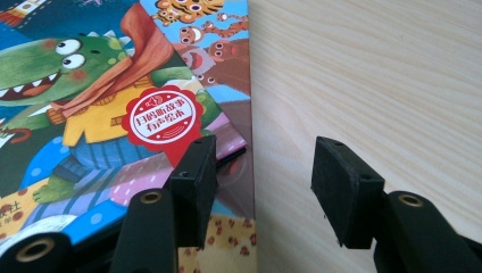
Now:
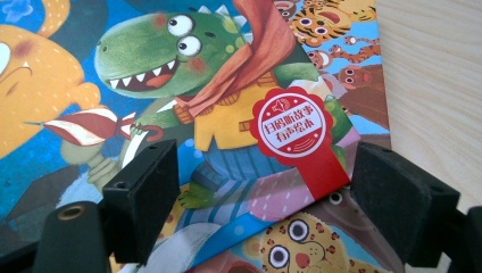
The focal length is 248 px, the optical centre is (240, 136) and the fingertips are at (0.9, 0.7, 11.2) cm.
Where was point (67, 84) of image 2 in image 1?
out of view
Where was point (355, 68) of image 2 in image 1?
[224, 42]
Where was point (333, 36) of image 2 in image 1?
[207, 13]
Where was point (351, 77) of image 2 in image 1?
[220, 51]
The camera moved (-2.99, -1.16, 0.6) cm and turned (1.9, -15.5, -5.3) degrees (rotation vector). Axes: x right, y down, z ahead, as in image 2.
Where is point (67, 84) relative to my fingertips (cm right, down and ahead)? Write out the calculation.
Match in image 1: out of view, so can't triangulate
Depth by eye ≈ 13.6 cm
Right of the camera = (x − centre x) × depth ÷ focal length = (67 − 240) × 13.6 ÷ 248 = -9.5 cm
Down from the camera = (y − centre y) × depth ÷ focal length = (84 − 136) × 13.6 ÷ 248 = -2.9 cm
Offset = (right, down, depth) − fingertips = (-9.5, -2.9, 13.6) − (0.9, 0.7, 11.2) = (-10.4, -3.6, 2.4) cm
Between the fingers? no
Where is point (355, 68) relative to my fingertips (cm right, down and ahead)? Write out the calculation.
Match in image 1: (224, 42)
Lens distortion: small
With the camera's turn undone = (224, 42) rotated by (-1.9, 15.5, 5.3) degrees = (300, 51)
Shift in x = 300 − 355 = -55 px
Pixels from centre = 300 − 240 = 60 px
Depth = (focal length × move right − pixels from centre × move ahead) ÷ shift = (248 × (-2.99) − 60 × 0.6) ÷ (-55) = (-741.52 − 36) ÷ (-55) = -777.52 ÷ (-55) = 14.1 cm
Right of the camera = (x − centre x) × depth ÷ focal length = (355 − 240) × 14.1 ÷ 248 = 6.5 cm
Down from the camera = (y − centre y) × depth ÷ focal length = (68 − 136) × 14.1 ÷ 248 = -3.9 cm
Offset = (right, down, depth) − fingertips = (6.5, -3.9, 14.1) − (0.9, 0.7, 11.2) = (5.6, -4.6, 2.9) cm
Between the fingers? no
